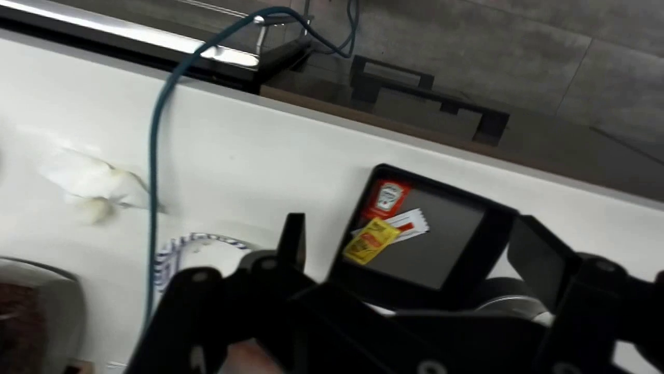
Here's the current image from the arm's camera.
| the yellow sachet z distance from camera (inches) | 18 |
